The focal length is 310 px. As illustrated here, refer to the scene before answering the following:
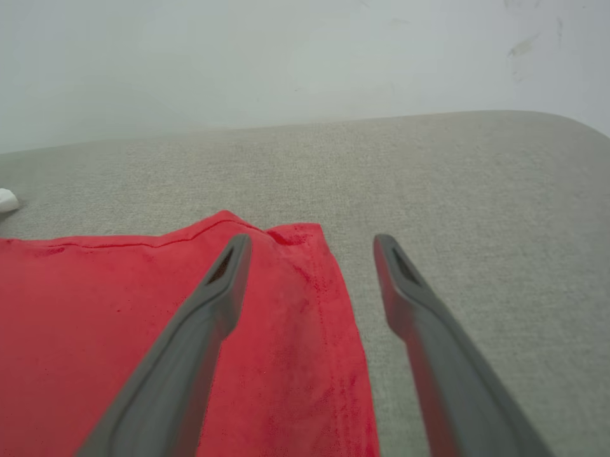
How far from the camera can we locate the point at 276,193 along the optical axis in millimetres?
250

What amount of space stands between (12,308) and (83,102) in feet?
1.64

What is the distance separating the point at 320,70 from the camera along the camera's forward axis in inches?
19.77

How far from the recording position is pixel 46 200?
0.28m

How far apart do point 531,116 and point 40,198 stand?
517 mm

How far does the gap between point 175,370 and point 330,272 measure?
12.6 centimetres

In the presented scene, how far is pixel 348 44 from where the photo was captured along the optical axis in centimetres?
47.7

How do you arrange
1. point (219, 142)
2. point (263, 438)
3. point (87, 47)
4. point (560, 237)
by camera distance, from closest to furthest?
1. point (263, 438)
2. point (560, 237)
3. point (219, 142)
4. point (87, 47)

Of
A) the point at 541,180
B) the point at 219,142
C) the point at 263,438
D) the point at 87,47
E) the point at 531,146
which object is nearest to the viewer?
the point at 263,438

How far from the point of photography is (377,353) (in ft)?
0.49

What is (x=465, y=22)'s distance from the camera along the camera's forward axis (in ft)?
1.49

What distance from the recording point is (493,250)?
19.1 centimetres

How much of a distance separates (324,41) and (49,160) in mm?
406

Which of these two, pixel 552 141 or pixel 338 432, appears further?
pixel 552 141

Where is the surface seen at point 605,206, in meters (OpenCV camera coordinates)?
(0.218, -0.016, 0.216)

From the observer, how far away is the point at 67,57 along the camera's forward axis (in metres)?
0.49

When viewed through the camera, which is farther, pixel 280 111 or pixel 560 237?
pixel 280 111

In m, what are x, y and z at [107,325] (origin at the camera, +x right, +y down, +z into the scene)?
(-0.109, 0.054, 0.171)

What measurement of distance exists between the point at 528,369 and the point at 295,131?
11.85 inches

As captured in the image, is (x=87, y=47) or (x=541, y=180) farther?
(x=87, y=47)

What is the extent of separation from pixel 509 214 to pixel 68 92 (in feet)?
2.23

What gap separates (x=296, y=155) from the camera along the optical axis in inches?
11.74

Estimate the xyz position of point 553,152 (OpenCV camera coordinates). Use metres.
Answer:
(0.226, -0.069, 0.275)
